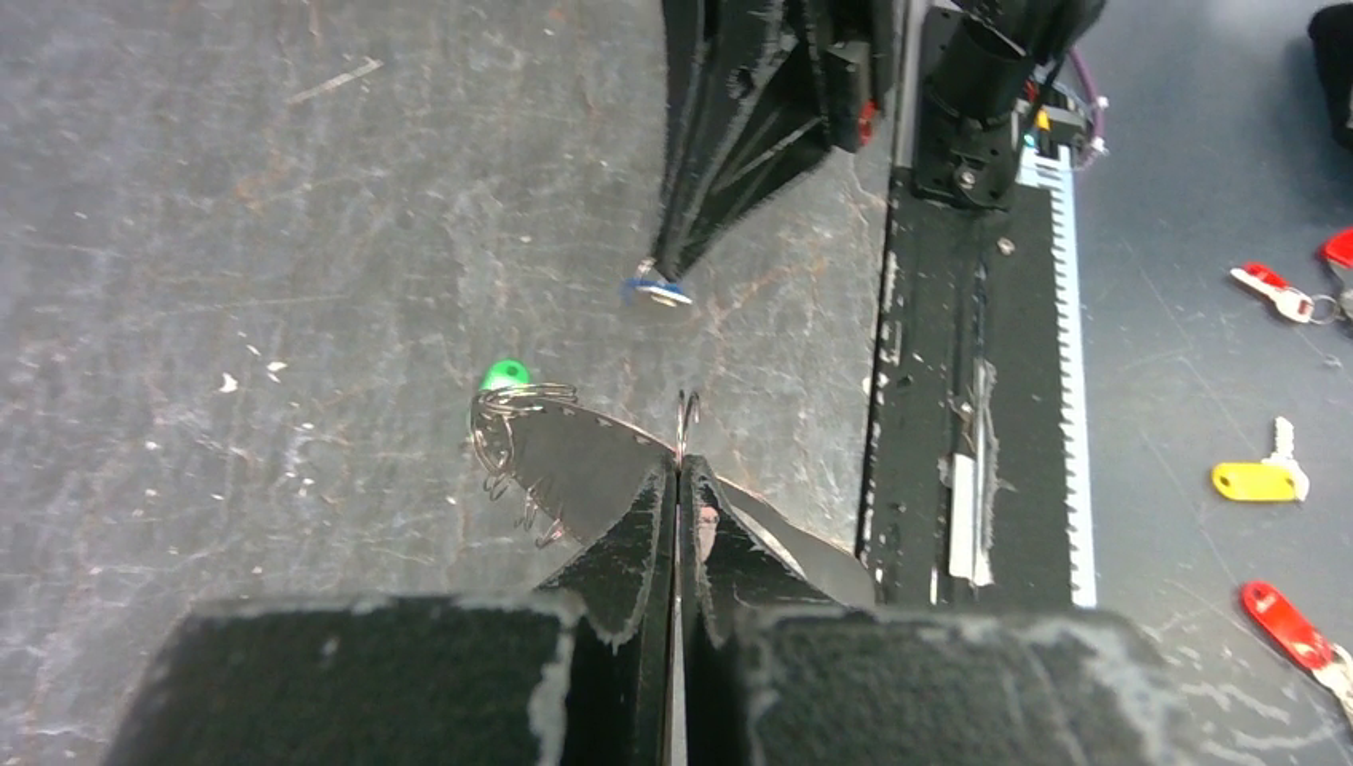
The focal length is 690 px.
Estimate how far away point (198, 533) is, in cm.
33.8
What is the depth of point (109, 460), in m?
0.349
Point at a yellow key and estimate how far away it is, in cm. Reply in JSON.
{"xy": [1251, 482], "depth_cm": 39.7}
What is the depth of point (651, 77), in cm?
50.0
